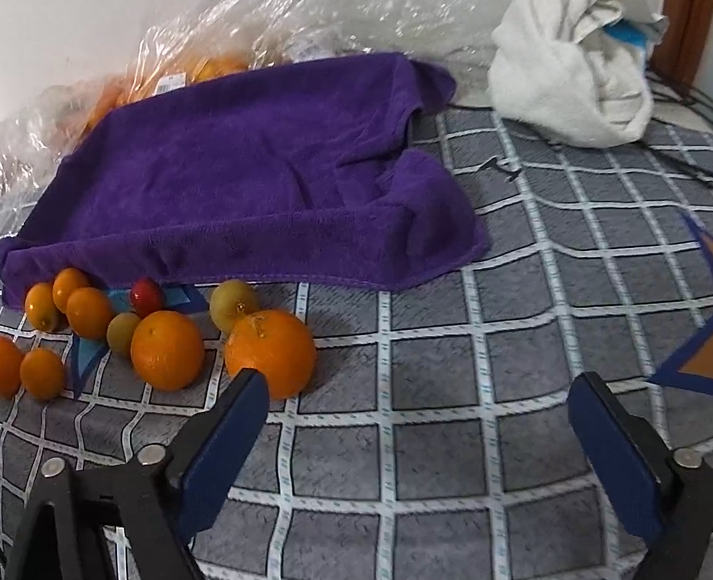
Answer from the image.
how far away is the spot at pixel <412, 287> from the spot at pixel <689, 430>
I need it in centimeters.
15.2cm
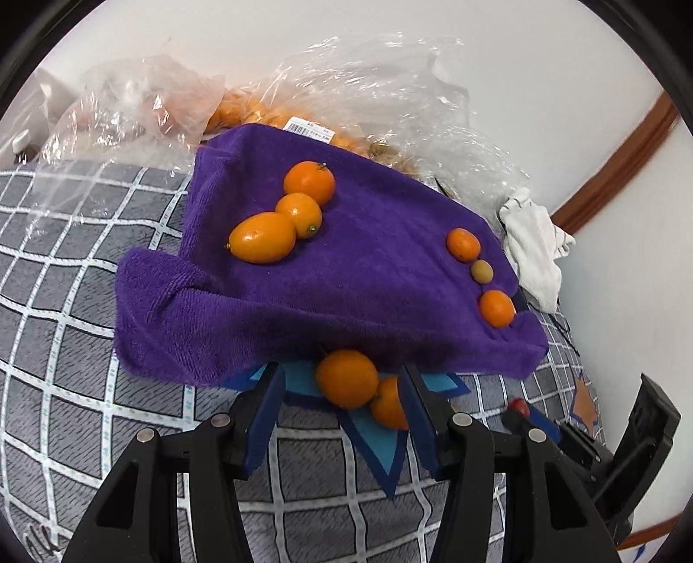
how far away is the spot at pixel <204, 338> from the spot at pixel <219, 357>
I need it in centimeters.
1.4cm
